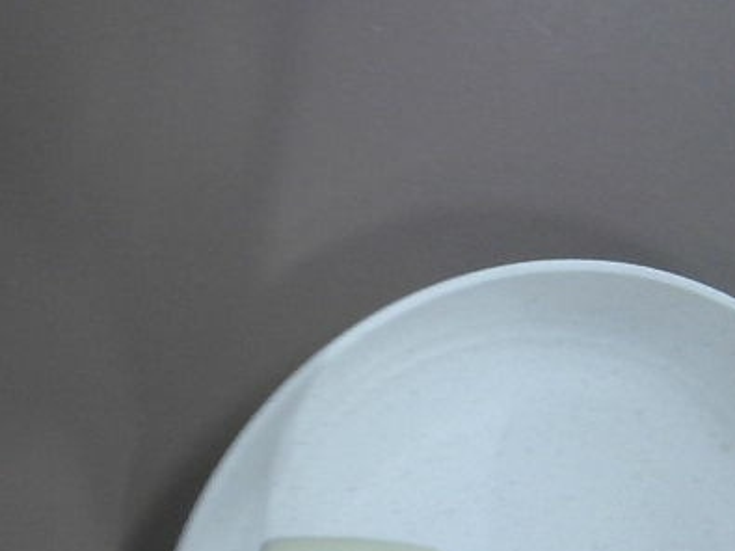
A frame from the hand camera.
Determine whether the point at column 642, row 28 is located at a distance greater than 200 millimeters from the camera.
Options: Yes | No
Yes
Could you tell me how far apart the point at column 689, row 58 and the point at column 694, row 170 really are?
Options: 15 millimeters | 7 millimeters | 31 millimeters | 4 millimeters
31 millimeters
The point at column 15, row 118 vs the point at column 689, row 58: is the first one farther from the camera?
Options: No | Yes
No
Say the depth of the point at column 207, row 162.
Options: 212 millimeters | 126 millimeters | 75 millimeters | 45 millimeters
212 millimeters
Checking: how far is the point at column 652, row 460 from my camera right now?
Options: 126 millimeters | 414 millimeters | 229 millimeters | 70 millimeters
229 millimeters
What's the 3D distance the point at column 642, row 28 to the point at column 15, row 118?
Options: 330 millimeters | 166 millimeters | 42 millimeters | 83 millimeters
166 millimeters
